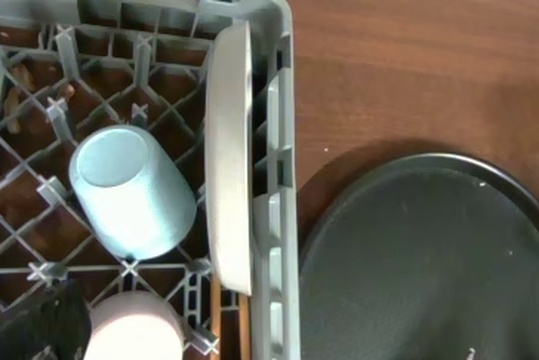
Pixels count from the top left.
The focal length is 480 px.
> The light blue cup at (129,185) left of the gripper?
1. Yes
2. No
1
> Along the gripper's pointing direction, would the light blue cup at (129,185) lie beyond a 28 cm advance?
1. No
2. Yes
1
